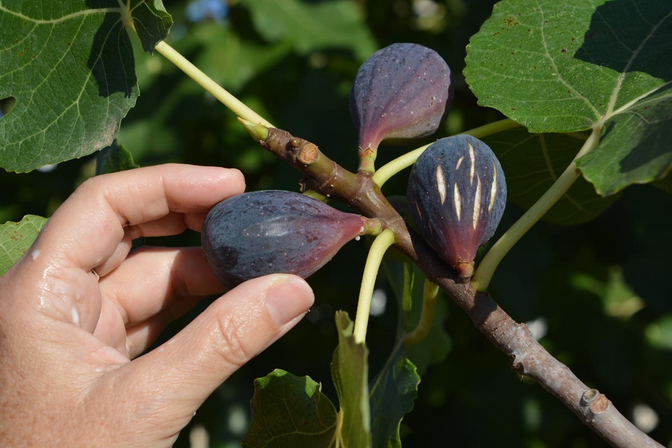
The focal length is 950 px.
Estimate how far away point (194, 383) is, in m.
0.358
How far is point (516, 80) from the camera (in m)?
0.392
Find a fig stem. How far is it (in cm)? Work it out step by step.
Position in the image: (531, 215)
Opposite edges: (472, 287), (601, 125)
Apparent size = √((601 − 472)² + (287 − 125)²) = 207 px
True size ≈ 7.8 cm
Distance from the camera = focal length × true size / apparent size = 950 × 7.8 / 207 = 35.8 cm
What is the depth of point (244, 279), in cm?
36.0
